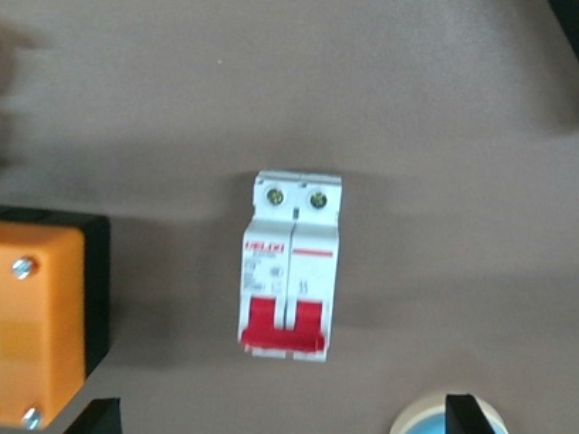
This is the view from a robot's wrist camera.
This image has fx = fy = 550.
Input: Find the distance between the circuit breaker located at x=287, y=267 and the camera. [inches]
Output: about 8.2 inches
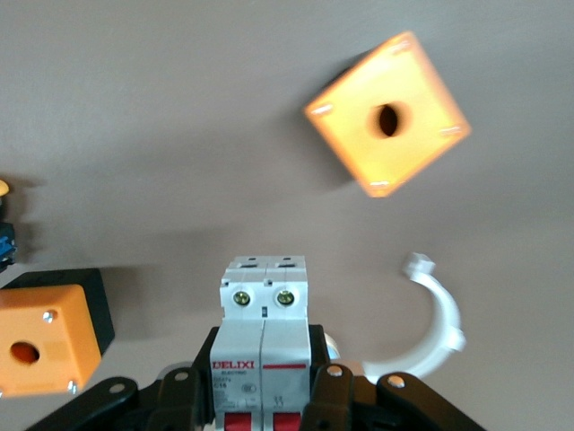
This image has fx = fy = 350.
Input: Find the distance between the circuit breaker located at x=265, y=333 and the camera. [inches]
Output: about 5.2 inches
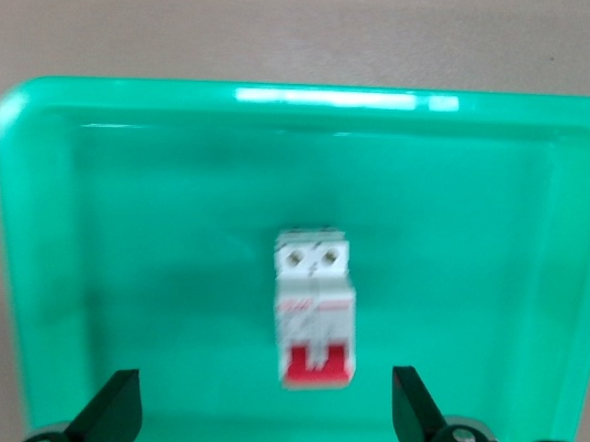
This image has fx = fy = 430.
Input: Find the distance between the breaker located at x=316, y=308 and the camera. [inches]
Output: about 7.8 inches
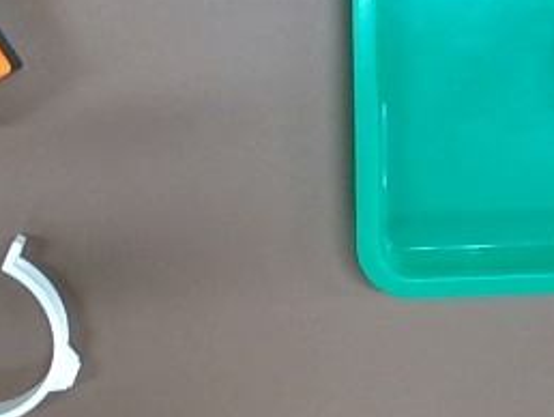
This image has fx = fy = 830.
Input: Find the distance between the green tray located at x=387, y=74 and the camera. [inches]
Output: about 21.3 inches
